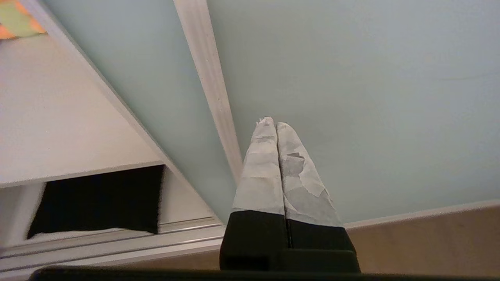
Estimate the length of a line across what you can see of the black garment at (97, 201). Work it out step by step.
True size: about 38.9 cm
Opposite edges: (40, 204), (159, 199)
Size in pixels = sqrt((159 - 40)^2 + (204 - 199)^2) = 119 px
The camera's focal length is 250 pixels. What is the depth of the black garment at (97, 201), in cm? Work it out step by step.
Distance from the camera = focal length * true size / size in pixels = 250 * 38.9 / 119 = 81.7 cm
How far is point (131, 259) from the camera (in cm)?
79.9
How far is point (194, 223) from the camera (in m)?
0.85
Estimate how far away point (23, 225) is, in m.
0.84
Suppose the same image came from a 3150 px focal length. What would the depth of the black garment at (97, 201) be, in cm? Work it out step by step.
Distance from the camera = focal length * true size / size in pixels = 3150 * 38.9 / 119 = 1029.7 cm
